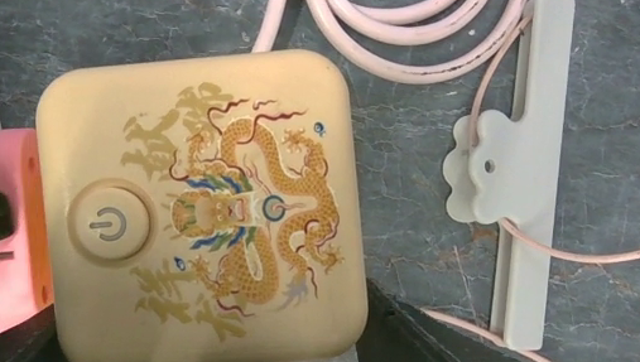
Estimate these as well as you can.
Determine whether the spot at <106, 344> or the spot at <408, 197> is closer to the camera. Tell me briefly.
Answer:
Looks like the spot at <106, 344>.
How far apart, point to point, are the spot at <106, 344> and the spot at <217, 223>? Tell me briefly.
Answer:
Around 1.1 inches, point to point.
How far does the spot at <239, 109> lie from the point of view of this shot? Tell me briefly.
Answer:
Estimated at 3.7 inches.
